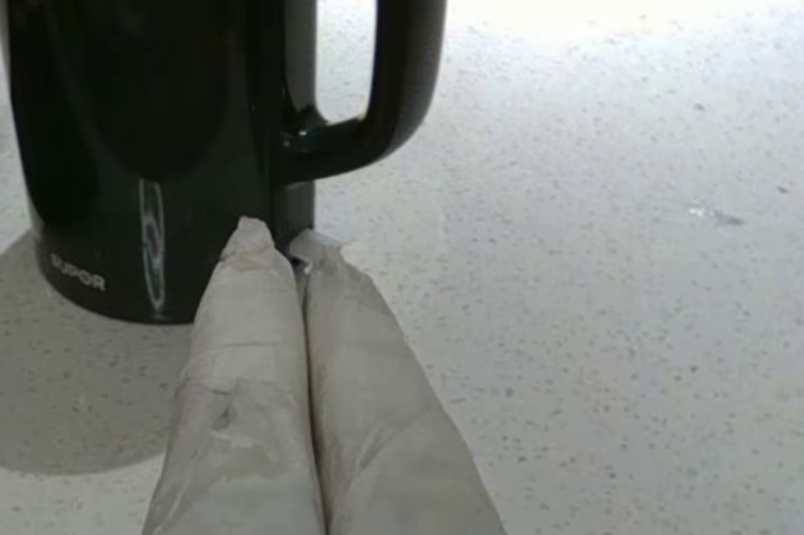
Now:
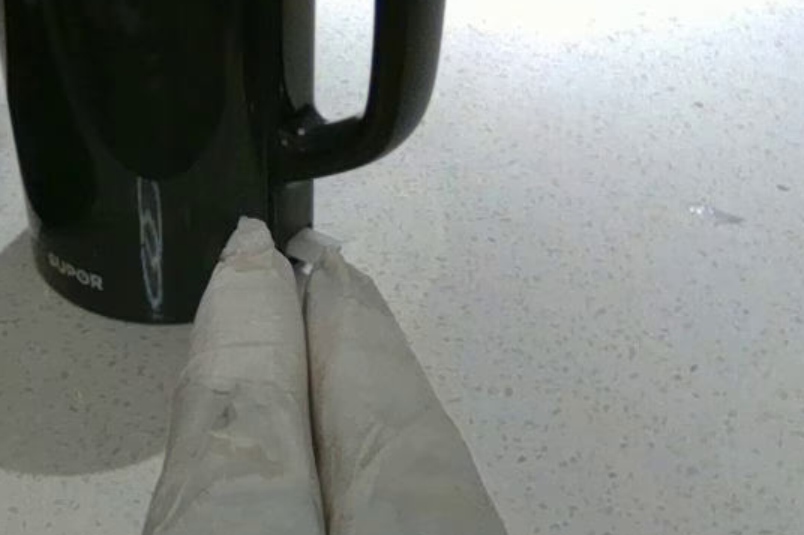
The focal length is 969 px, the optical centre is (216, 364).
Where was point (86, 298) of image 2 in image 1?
[88, 299]
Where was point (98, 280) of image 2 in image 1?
[100, 281]
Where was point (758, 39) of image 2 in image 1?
[758, 41]
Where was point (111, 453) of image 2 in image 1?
[113, 453]
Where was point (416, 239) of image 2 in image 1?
[417, 240]
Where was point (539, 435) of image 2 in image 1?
[539, 435]
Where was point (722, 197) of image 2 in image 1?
[722, 198]
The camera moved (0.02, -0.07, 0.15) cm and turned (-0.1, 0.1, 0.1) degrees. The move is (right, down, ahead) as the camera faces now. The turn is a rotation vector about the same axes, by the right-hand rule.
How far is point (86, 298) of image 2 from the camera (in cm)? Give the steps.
In image 1: (88, 299)
Lens distortion: small
Without the rotation = (88, 299) rotated by (0.1, -0.1, -0.1) degrees = (86, 298)
Disparity in x = 86 - 86 = 0 px, too small to triangulate
Depth ≈ 43.1 cm
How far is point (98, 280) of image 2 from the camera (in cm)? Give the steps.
In image 1: (100, 281)
Lens distortion: small
Without the rotation = (100, 281) rotated by (0.1, -0.1, -0.1) degrees = (98, 279)
Disparity in y = 279 - 280 = -1 px, too small to triangulate
Depth ≈ 41.9 cm
